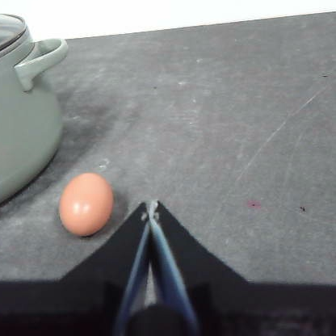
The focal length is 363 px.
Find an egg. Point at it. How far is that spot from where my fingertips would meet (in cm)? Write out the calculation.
Where the fingertips would meet: at (150, 211), depth ~ 13.4 cm
Egg: at (86, 204), depth ~ 28.2 cm
Forward = object depth - fingertip depth = 28.2 - 13.4 = 14.8 cm
Right of the fingertips ~ -5.0 cm
Down from the fingertips ~ 2.3 cm
Straight-line distance = sqrt(forward**2 + right**2 + down**2) = sqrt(14.8**2 + (-5.0)**2 + 2.3**2) = 15.8 cm
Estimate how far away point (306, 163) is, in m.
0.33
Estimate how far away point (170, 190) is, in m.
0.33
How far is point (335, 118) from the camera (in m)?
0.39
